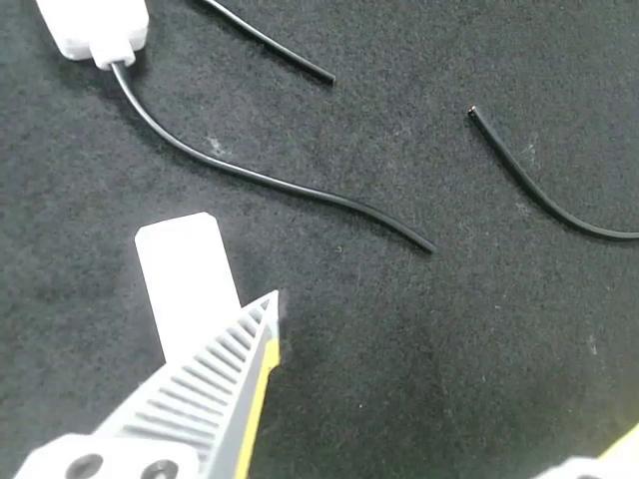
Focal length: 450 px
Query: Quick one: depth of the surface at (x=17, y=363)? [cm]
Result: The surface at (x=17, y=363) sits about 12.6 centimeters away.
Query: Need depth of the surface at (x=526, y=17) from the camera. [cm]
Result: Looks like 24.0 centimeters.
Query: How far are the surface at (x=323, y=282) and the surface at (x=17, y=363) from each other? [cm]
Result: approx 9.5 centimeters
Query: Determine the distance from the surface at (x=526, y=17) to the surface at (x=501, y=288). [cm]
Result: About 15.2 centimeters.
Query: Give the depth of the surface at (x=358, y=397) relative to the camera. [cm]
Result: Maybe 15.3 centimeters.
Query: please estimate depth for the surface at (x=501, y=288)
[cm]
Result: About 18.6 centimeters.
Query: From this vantage point, how far off is the surface at (x=323, y=282)? [cm]
Result: Approximately 16.1 centimeters.
Query: What's the camera depth reading for the surface at (x=529, y=187)? [cm]
Result: 20.2 centimeters, roughly.
